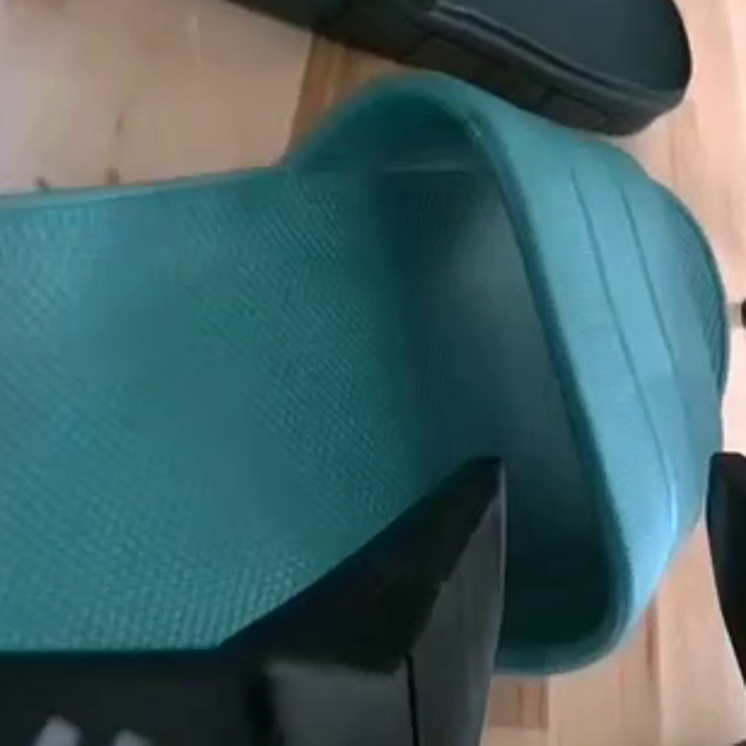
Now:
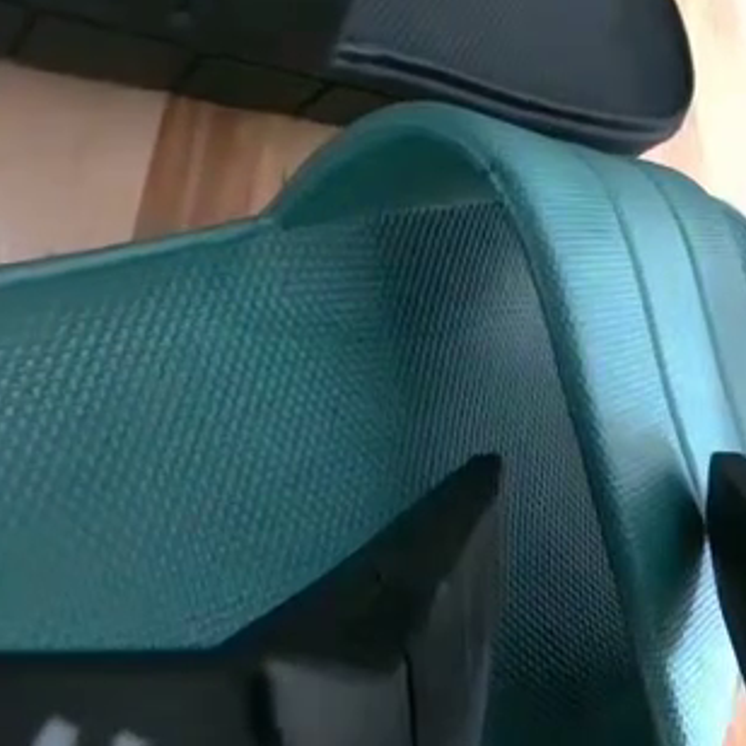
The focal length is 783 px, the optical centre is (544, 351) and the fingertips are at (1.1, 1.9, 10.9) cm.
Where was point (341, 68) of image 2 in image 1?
[439, 21]
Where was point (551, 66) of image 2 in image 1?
[583, 41]
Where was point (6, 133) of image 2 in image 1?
[218, 47]
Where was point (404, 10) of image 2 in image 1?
out of view
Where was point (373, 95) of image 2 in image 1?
[457, 47]
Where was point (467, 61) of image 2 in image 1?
[526, 26]
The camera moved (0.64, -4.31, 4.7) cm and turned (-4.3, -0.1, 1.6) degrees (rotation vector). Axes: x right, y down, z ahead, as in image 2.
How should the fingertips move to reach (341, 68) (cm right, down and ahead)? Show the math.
Match in image 1: (439, 21)
Lens distortion: small
Without the rotation = (439, 21) rotated by (4.3, 0.1, -1.6) degrees = (426, -47)
Shift in y = -47 - 68 = -115 px
Pixels from centre = -47 - 351 = -398 px
Depth = (focal length * move down - pixels from centre * move ahead) / shift = (783 * (-4.31) - (-398) * 4.7) / (-115) = (-3374.73 - (-1870.6)) / (-115) = -1504.13 / (-115) = 13.1 cm
Right of the camera = (x - centre x) * depth / focal length = (341 - 544) * 13.1 / 783 = -3.4 cm
Down from the camera = (y - centre y) * depth / focal length = (68 - 351) * 13.1 / 783 = -4.7 cm
Offset = (right, down, depth) - fingertips = (-3.4, -4.7, 13.1) - (1.1, 1.9, 10.9) = (-4.5, -6.6, 2.2) cm
Between the fingers? no
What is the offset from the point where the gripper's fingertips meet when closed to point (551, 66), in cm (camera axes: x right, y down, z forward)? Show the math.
Match in image 1: (583, 41)
Lens distortion: small
Without the rotation = (583, 41) rotated by (4.3, 0.1, -1.6) degrees = (576, -30)
Shift in y = -30 - 66 = -96 px
Pixels from centre = -30 - 351 = -381 px
Depth = (focal length * move down - pixels from centre * move ahead) / shift = (783 * (-4.31) - (-381) * 4.7) / (-96) = (-3374.73 - (-1790.7)) / (-96) = -1584.03 / (-96) = 16.5 cm
Right of the camera = (x - centre x) * depth / focal length = (551 - 544) * 16.5 / 783 = 0.1 cm
Down from the camera = (y - centre y) * depth / focal length = (66 - 351) * 16.5 / 783 = -6.0 cm
Offset = (right, down, depth) - fingertips = (0.1, -6.0, 16.5) - (1.1, 1.9, 10.9) = (-1.0, -7.9, 5.6) cm
Between the fingers? no
